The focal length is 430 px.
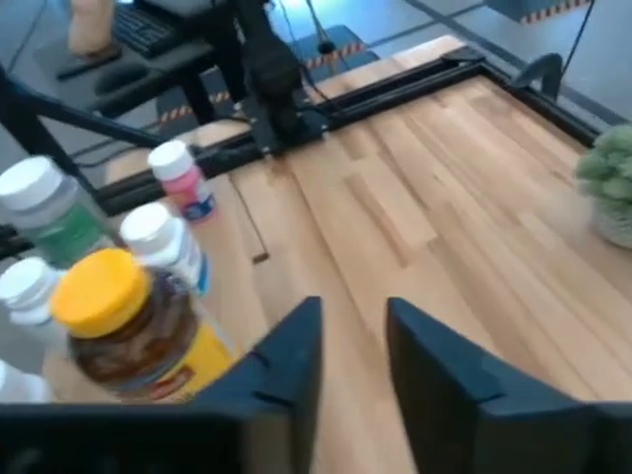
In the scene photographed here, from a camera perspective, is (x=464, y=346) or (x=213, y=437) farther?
(x=464, y=346)

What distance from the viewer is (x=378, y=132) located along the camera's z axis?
0.730 m

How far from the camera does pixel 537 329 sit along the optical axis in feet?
1.429

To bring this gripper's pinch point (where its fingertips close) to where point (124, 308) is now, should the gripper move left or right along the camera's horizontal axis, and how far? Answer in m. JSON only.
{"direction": "left", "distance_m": 0.106}

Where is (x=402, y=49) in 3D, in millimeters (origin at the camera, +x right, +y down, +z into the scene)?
(542, -1180, 2670)

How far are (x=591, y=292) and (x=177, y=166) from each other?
44.5cm

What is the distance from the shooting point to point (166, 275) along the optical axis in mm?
244

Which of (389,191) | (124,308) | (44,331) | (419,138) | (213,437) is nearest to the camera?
(213,437)

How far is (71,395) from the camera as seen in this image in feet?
1.110

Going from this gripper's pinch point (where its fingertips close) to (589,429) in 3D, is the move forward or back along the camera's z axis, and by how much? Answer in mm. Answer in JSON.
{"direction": "back", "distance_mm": 71}

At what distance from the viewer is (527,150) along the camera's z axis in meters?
0.619

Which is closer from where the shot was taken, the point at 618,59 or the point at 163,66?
the point at 163,66

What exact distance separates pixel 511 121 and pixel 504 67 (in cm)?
14.4

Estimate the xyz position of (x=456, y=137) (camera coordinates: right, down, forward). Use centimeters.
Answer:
(22.2, -15.8, 67.3)

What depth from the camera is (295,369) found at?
0.067 metres

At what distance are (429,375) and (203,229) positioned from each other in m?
0.380

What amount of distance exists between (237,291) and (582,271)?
0.378m

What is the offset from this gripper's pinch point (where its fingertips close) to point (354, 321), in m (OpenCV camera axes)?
(0.034, 0.078, 0.381)

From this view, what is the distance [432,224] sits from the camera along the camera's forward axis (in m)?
0.563

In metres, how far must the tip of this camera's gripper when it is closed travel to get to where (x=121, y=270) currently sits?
0.154

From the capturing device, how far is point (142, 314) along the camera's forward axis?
22.0cm

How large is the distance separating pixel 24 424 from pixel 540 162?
0.668 meters

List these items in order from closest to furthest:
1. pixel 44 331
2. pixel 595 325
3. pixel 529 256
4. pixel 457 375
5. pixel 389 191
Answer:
pixel 457 375, pixel 44 331, pixel 595 325, pixel 529 256, pixel 389 191

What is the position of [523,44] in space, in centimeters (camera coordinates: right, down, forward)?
(119.8, -111.5, 243.9)

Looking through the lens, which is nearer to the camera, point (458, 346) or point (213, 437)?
point (213, 437)

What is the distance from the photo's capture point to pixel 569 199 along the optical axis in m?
0.542

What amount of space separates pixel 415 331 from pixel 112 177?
33.60 inches
